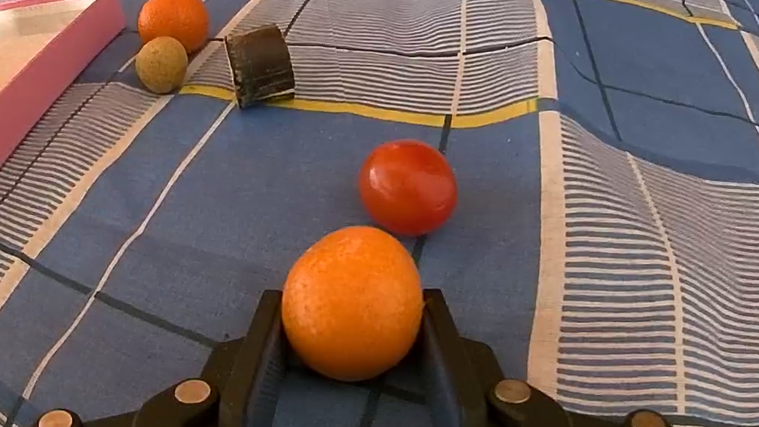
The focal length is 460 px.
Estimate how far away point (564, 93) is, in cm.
16.4
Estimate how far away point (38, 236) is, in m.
0.145
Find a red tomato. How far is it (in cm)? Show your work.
Pixel: (408, 186)
Edges: (359, 187), (455, 187)
Apparent span = 455 - 359 = 96 px
Actual span ≈ 2.8 cm
Distance = focal length · actual span / apparent span = 460 · 2.8 / 96 = 13.4 cm
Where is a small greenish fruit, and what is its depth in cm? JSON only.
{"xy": [161, 63], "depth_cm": 19.8}
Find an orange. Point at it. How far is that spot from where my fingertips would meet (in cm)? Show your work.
Where the fingertips would meet: at (353, 307), depth ≈ 12.9 cm
Orange: at (353, 295), depth ≈ 9.7 cm
Ahead = object depth - fingertip depth = 9.7 - 12.9 = -3.2 cm
Right of the fingertips ≈ 0.0 cm
Down from the fingertips ≈ -1.2 cm
Straight-line distance = √(ahead² + right² + down²) = √((-3.2)² + 0.0² + (-1.2)²) = 3.4 cm
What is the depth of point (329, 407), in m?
0.103
